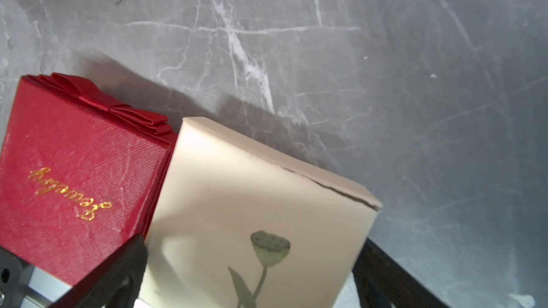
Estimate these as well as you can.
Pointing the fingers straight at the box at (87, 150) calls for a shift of 8 centimetres to the left and 4 centimetres up.
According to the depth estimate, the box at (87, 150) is 10 centimetres from the camera.
